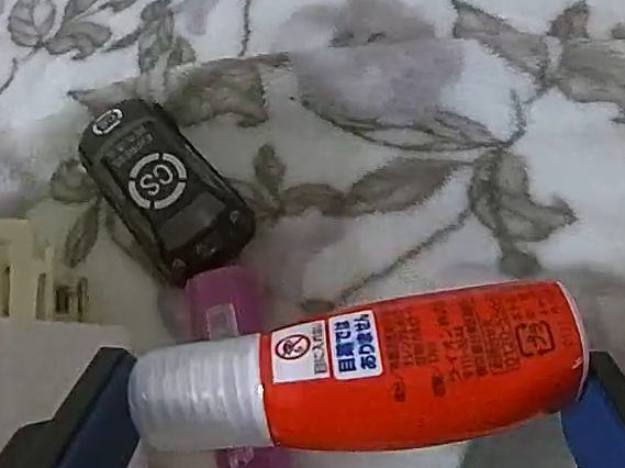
Question: Turning the camera which way, right or left, would fail to move the orange glue bottle at (428, 369) toward the centre of the frame?
Answer: Left.

Question: Which half of the photo should I crop off to keep the orange glue bottle at (428, 369), left or right?
Answer: Left.

